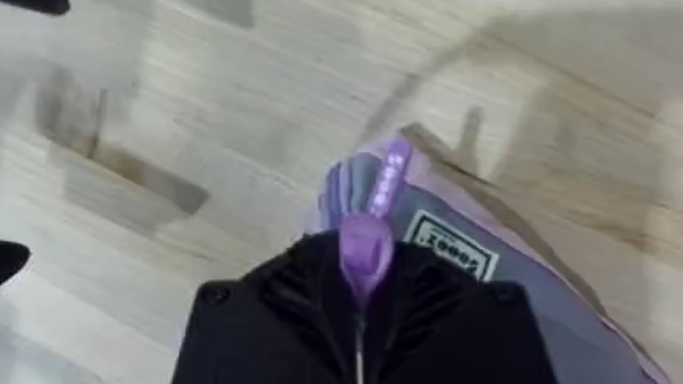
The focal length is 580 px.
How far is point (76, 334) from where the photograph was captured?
0.39 metres

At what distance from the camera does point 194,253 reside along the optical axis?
13.98 inches

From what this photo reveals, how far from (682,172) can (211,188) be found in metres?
0.25

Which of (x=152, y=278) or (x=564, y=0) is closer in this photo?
(x=564, y=0)

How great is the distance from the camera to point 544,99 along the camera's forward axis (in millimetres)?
290

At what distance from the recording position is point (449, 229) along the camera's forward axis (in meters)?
0.23

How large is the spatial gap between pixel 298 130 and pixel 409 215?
120 millimetres

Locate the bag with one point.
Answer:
[558, 311]

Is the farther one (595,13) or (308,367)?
(595,13)

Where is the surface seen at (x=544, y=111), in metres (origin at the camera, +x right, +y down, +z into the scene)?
(0.102, -0.040, 0.291)

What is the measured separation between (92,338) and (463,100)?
0.28 m

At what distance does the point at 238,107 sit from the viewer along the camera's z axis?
1.094ft

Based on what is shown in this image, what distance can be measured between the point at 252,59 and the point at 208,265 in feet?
0.41

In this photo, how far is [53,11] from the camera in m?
0.20

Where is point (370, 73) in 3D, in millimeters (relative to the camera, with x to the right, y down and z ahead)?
(15, -63, 311)

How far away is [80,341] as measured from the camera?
38.8 centimetres

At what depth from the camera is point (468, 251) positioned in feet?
0.74
